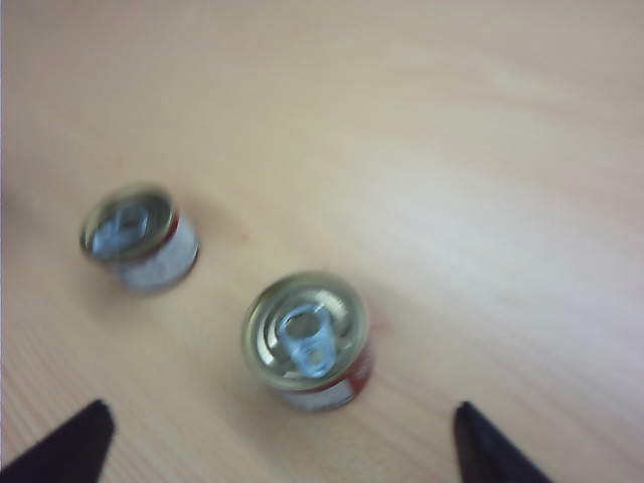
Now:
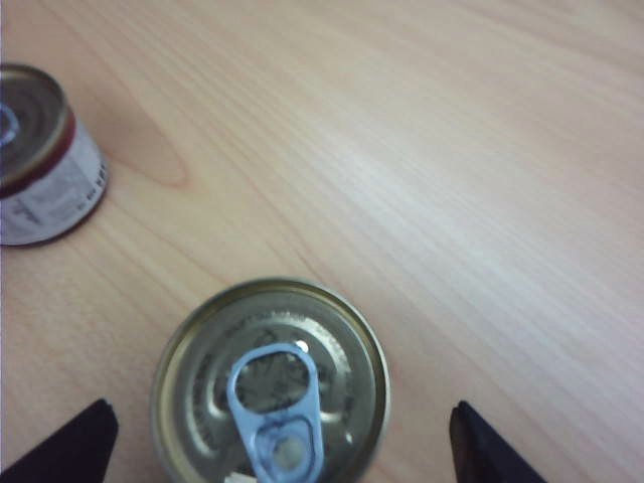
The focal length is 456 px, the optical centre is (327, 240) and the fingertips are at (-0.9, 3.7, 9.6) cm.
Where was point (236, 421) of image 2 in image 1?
[287, 345]
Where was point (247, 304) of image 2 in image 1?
[287, 289]
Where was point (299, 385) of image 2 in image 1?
[319, 324]
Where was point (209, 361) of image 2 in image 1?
[270, 319]
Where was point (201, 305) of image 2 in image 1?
[263, 290]
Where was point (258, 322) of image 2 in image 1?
[294, 297]
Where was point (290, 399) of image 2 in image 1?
[315, 331]
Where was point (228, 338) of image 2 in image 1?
[279, 306]
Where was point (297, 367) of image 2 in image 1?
[317, 316]
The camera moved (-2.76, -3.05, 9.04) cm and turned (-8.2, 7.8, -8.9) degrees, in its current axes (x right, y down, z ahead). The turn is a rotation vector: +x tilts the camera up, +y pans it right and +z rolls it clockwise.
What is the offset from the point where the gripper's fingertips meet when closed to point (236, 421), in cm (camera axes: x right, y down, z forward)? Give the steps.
Same point in image 1: (287, 345)
Lens distortion: small
With the camera's turn undone = (287, 345) rotated by (8.2, -7.8, 8.9) degrees = (214, 268)
Parallax in y = 268 - 421 = -153 px
Pixels from centre = 268 - 240 = 28 px
Depth = (focal length × move down - pixels from centre × move ahead) / parallax = (456 × (-3.05) - 28 × 9.04) / (-153) = (-1390.8 - 253.12) / (-153) = -1643.92 / (-153) = 10.7 cm
Right of the camera = (x - centre x) × depth / focal length = (236 - 327) × 10.7 / 456 = -2.1 cm
Down from the camera = (y - centre y) × depth / focal length = (421 - 240) × 10.7 / 456 = 4.2 cm
From the fingertips = (right, down, depth) - fingertips = (-2.1, 4.2, 10.7) - (-0.9, 3.7, 9.6) = (-1.2, 0.5, 1.1) cm
Would closing now pinch that exact spot? maybe
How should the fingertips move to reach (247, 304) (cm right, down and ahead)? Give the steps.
Same point in image 1: (287, 289)
Lens distortion: small
With the camera's turn undone = (287, 289) rotated by (8.2, -7.8, 8.9) degrees = (222, 212)
Parallax in y = 212 - 304 = -92 px
Pixels from centre = 212 - 240 = -28 px
Depth = (focal length × move down - pixels from centre × move ahead) / parallax = (456 × (-3.05) - (-28) × 9.04) / (-92) = (-1390.8 - (-253.12)) / (-92) = -1137.68 / (-92) = 12.4 cm
Right of the camera = (x - centre x) × depth / focal length = (247 - 327) × 12.4 / 456 = -2.2 cm
Down from the camera = (y - centre y) × depth / focal length = (304 - 240) × 12.4 / 456 = 1.7 cm
From the fingertips = (right, down, depth) - fingertips = (-2.2, 1.7, 12.4) - (-0.9, 3.7, 9.6) = (-1.3, -2.0, 2.8) cm
Would closing now pinch that exact spot? no
